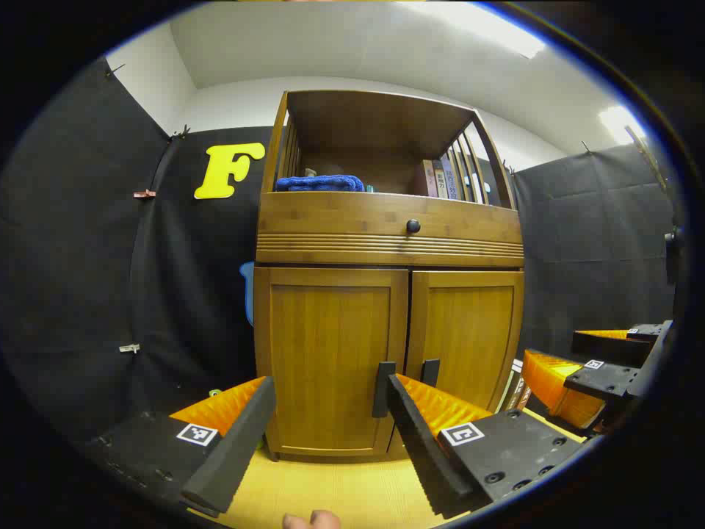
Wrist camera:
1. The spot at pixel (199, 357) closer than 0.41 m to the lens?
No.
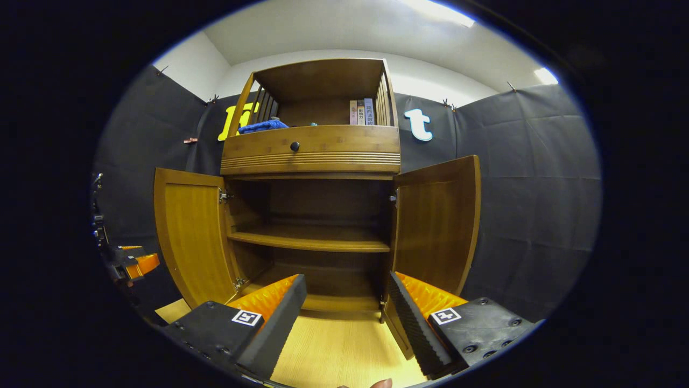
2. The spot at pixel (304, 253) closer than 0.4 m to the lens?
No.
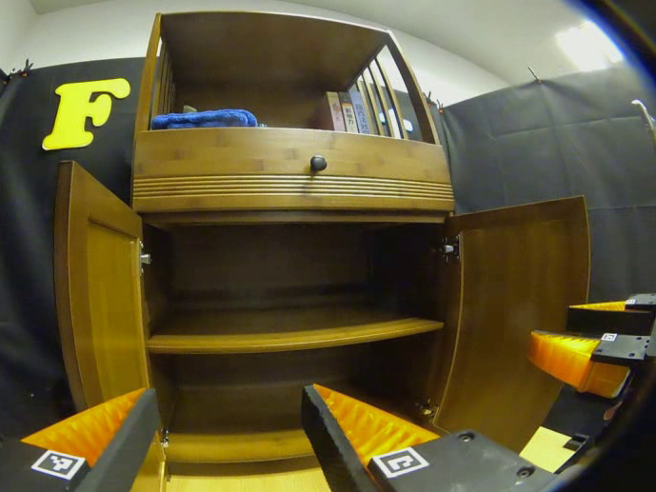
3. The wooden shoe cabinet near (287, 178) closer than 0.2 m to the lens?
No.
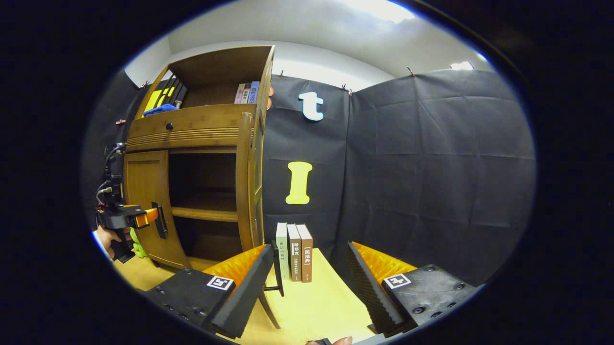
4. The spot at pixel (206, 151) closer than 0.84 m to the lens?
Yes.
